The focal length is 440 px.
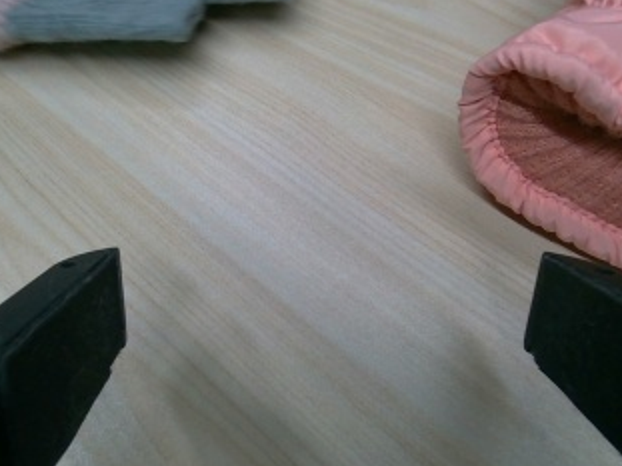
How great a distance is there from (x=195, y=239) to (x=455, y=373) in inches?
3.08

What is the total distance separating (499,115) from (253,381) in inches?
3.72

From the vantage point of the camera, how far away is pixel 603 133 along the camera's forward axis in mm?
113

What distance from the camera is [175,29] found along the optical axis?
14.8cm

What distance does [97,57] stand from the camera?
0.160 m

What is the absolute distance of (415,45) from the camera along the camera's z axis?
167 mm

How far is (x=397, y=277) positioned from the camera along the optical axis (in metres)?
0.122

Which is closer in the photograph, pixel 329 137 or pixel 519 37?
pixel 519 37

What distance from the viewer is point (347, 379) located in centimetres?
10.8

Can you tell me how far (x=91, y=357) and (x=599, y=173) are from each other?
0.124 meters

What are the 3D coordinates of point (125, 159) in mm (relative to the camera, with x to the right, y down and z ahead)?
(-61, -24, 137)

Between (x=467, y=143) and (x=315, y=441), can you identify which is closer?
(x=315, y=441)

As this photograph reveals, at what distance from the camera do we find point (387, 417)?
4.12 inches

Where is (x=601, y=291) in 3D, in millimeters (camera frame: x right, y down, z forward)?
(46, 9, 72)

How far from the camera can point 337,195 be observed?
134 mm

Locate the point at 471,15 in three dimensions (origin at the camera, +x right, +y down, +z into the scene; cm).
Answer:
(6.3, -8.7, 17.6)

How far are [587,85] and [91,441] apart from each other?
0.138 meters

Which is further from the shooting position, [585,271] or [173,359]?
[173,359]

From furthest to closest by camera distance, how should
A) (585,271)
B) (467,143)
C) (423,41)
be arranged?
(423,41), (467,143), (585,271)

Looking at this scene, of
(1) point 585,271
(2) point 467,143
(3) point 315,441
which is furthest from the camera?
(2) point 467,143

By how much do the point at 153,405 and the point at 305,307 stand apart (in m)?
0.045

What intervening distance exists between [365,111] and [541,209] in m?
0.063

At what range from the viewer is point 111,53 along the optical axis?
0.161 m
